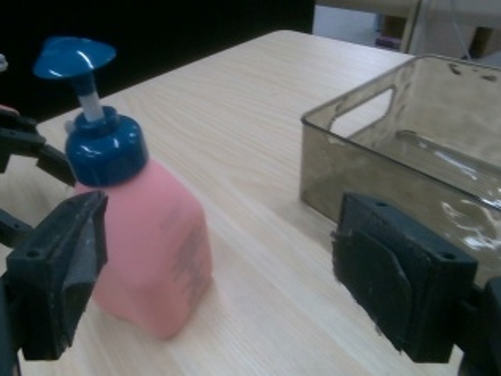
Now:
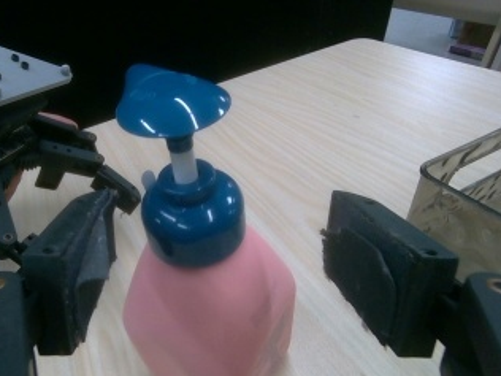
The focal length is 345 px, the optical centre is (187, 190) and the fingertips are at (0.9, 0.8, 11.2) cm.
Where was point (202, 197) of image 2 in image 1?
[108, 130]
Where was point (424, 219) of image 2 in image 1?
[315, 167]
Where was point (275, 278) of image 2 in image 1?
[178, 199]
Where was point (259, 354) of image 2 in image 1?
[172, 259]
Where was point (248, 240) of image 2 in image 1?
[151, 167]
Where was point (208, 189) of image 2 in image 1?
[111, 123]
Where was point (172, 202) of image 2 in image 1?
[85, 136]
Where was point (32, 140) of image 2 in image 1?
out of view
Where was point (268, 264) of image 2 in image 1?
[170, 187]
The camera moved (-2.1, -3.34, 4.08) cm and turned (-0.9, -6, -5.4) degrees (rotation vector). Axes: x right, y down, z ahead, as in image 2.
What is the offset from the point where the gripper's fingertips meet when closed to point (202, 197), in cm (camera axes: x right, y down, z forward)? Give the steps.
In image 1: (108, 130)
Lens distortion: small
Without the rotation = (108, 130) rotated by (0.9, 6, 5.4) degrees = (151, 120)
Parallax in y = 120 - 197 = -77 px
Pixels from centre = 120 - 190 = -70 px
Depth = (focal length * move down - pixels from centre * move ahead) / parallax = (345 * (-3.34) - (-70) * 4.08) / (-77) = (-1152.3 - (-285.6)) / (-77) = -866.7 / (-77) = 11.3 cm
Right of the camera = (x - centre x) * depth / focal length = (202 - 187) * 11.3 / 345 = 0.5 cm
Down from the camera = (y - centre y) * depth / focal length = (197 - 190) * 11.3 / 345 = 0.2 cm
Offset = (right, down, depth) - fingertips = (0.5, 0.2, 11.3) - (0.9, 0.8, 11.2) = (-0.4, -0.6, 0.1) cm
Between the fingers? yes
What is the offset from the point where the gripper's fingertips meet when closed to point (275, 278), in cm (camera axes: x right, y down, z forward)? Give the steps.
In image 1: (178, 199)
Lens distortion: small
Without the rotation = (178, 199) rotated by (0.9, 6, 5.4) degrees = (214, 194)
Parallax in y = 194 - 278 = -84 px
Pixels from centre = 194 - 190 = 4 px
Depth = (focal length * move down - pixels from centre * move ahead) / parallax = (345 * (-3.34) - 4 * 4.08) / (-84) = (-1152.3 - 16.32) / (-84) = -1168.62 / (-84) = 13.9 cm
Right of the camera = (x - centre x) * depth / focal length = (275 - 187) * 13.9 / 345 = 3.5 cm
Down from the camera = (y - centre y) * depth / focal length = (278 - 190) * 13.9 / 345 = 3.5 cm
Offset = (right, down, depth) - fingertips = (3.5, 3.5, 13.9) - (0.9, 0.8, 11.2) = (2.6, 2.7, 2.7) cm
Between the fingers? no
